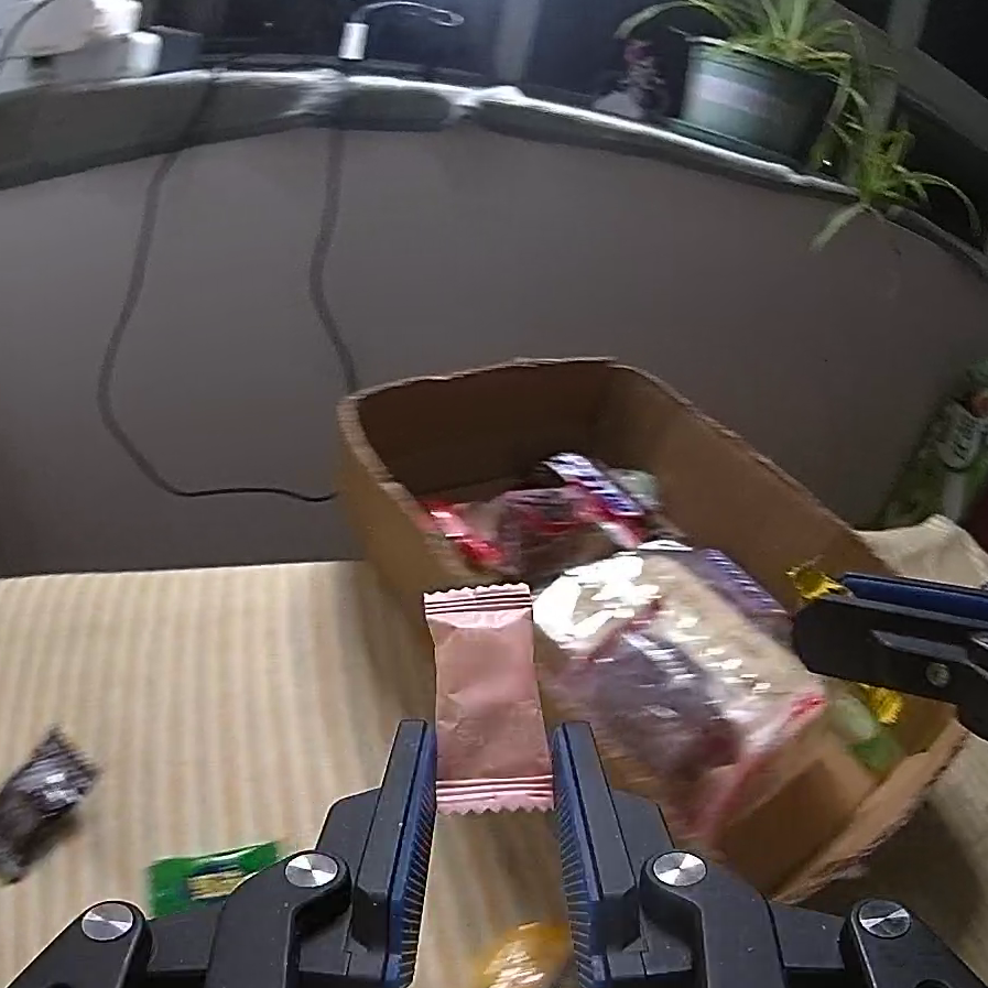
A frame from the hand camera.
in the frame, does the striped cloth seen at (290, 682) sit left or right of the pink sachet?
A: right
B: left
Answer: B
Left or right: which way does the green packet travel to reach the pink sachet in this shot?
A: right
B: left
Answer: A
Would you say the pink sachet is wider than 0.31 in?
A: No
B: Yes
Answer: B
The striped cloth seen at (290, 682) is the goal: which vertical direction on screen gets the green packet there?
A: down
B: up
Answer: B
